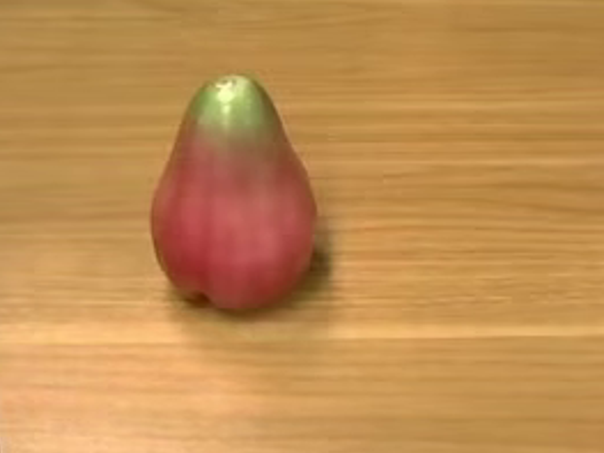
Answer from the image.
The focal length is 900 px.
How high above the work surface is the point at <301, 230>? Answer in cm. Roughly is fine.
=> 3
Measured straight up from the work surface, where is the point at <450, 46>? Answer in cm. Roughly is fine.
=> 0
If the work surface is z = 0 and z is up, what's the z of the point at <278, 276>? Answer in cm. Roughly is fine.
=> 2
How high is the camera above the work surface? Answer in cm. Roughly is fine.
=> 23
